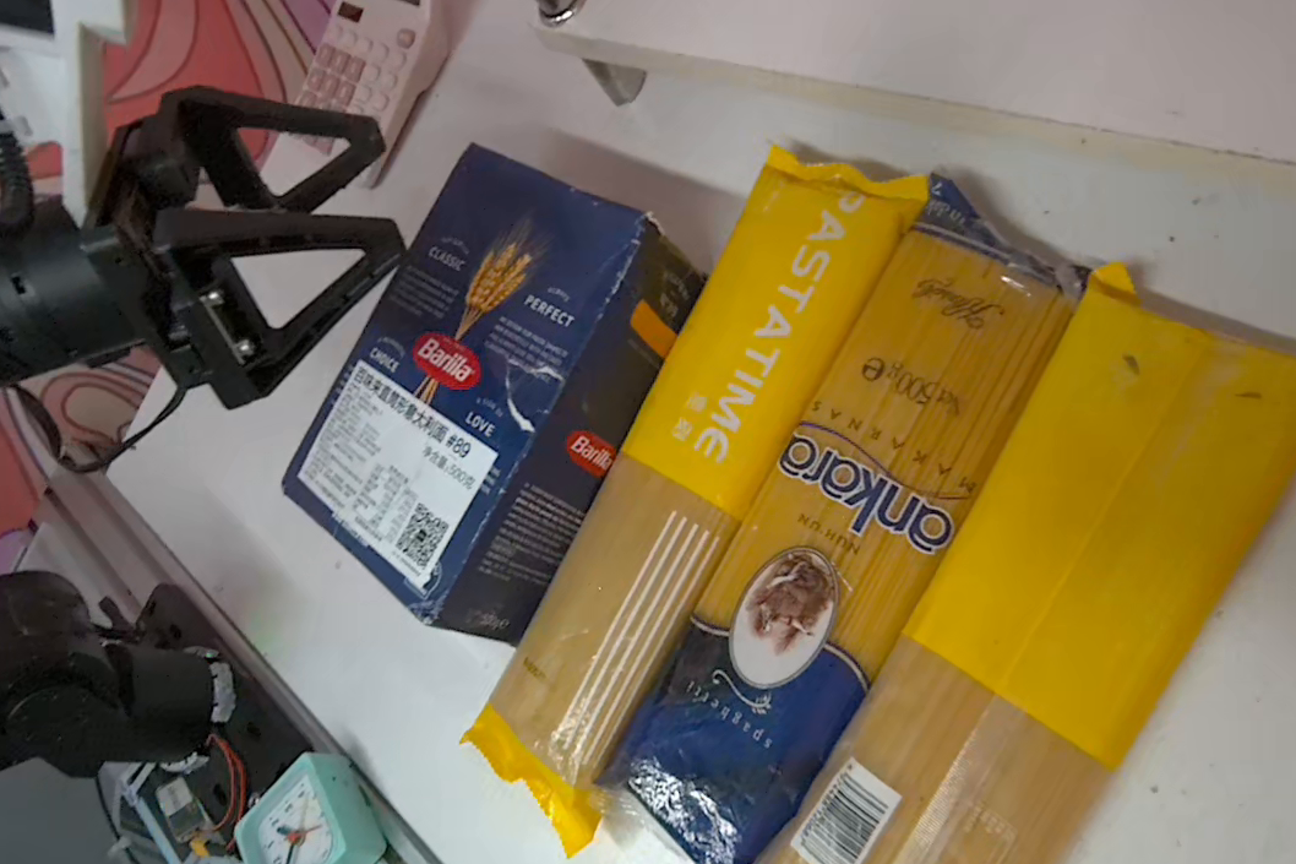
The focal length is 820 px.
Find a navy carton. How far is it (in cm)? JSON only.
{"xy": [467, 341], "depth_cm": 38.8}
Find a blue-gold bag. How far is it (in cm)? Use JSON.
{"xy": [862, 492], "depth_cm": 33.0}
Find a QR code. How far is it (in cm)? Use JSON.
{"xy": [424, 534], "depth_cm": 36.8}
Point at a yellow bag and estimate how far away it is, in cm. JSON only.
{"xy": [761, 378], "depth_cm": 35.5}
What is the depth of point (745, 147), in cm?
43.0
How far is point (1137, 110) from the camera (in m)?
0.275
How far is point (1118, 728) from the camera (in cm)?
27.7
